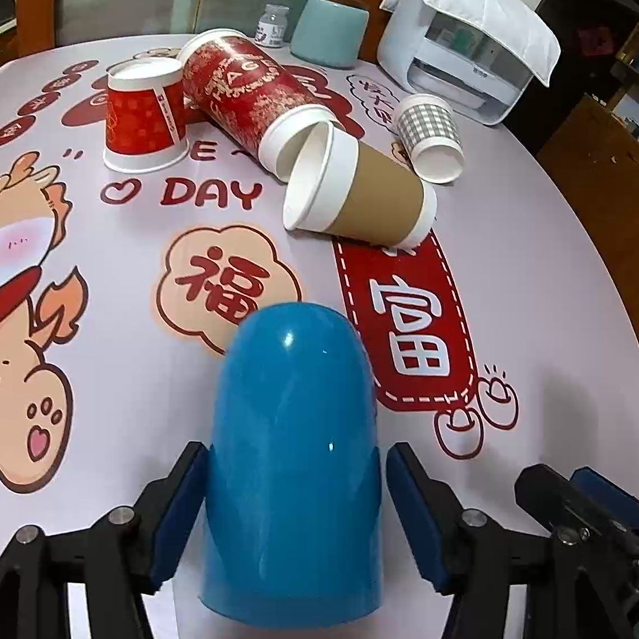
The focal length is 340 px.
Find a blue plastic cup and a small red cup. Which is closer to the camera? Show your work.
Blue plastic cup: at (294, 456), depth ≈ 9.2 cm
Small red cup: at (144, 95), depth ≈ 15.7 cm
Comparison: 9.2 < 15.7
Answer: blue plastic cup
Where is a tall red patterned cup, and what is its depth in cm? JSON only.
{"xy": [247, 93], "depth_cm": 18.8}
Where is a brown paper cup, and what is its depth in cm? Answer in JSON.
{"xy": [343, 189], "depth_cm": 16.9}
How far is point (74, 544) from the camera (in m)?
0.07
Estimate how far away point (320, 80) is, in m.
0.36
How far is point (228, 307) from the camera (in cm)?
18.2
